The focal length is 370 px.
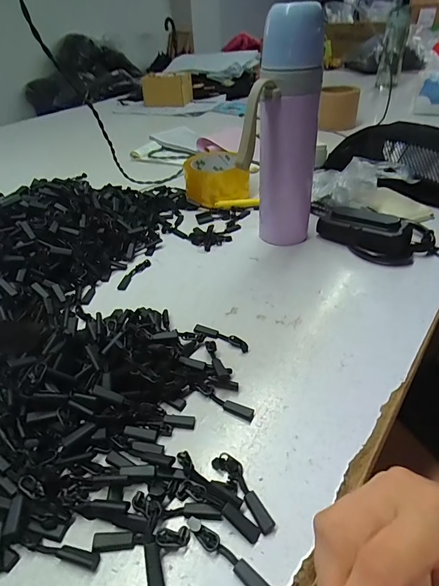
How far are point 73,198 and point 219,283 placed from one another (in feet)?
0.720

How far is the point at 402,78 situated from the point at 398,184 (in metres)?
1.046

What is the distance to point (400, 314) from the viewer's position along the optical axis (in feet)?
1.202

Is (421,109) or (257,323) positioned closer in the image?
(257,323)

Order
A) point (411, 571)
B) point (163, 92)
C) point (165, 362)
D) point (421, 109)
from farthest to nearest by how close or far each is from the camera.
point (163, 92)
point (421, 109)
point (165, 362)
point (411, 571)

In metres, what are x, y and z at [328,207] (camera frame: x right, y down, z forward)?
(0.155, -0.121, 0.527)

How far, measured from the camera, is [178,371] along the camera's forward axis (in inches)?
11.86

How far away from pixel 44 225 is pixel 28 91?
7.279 feet

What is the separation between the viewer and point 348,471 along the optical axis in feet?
0.819

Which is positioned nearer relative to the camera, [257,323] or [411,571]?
[411,571]

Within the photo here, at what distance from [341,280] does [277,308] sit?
86 mm

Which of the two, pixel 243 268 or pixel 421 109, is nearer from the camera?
pixel 243 268

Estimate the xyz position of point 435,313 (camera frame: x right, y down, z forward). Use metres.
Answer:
(0.210, 0.020, 0.359)

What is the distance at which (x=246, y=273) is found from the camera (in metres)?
0.432

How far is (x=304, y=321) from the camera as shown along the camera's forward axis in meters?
0.364

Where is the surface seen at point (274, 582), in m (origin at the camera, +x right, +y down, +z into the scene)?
(0.030, 0.159, 0.203)

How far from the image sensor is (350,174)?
0.504 metres

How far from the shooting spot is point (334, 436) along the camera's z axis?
0.268 meters

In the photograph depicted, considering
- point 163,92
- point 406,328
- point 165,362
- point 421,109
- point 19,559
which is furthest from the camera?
point 163,92

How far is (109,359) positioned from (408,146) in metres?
0.526

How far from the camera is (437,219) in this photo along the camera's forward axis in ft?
1.653

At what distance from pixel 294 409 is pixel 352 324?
0.119m

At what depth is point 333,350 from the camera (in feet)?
1.094
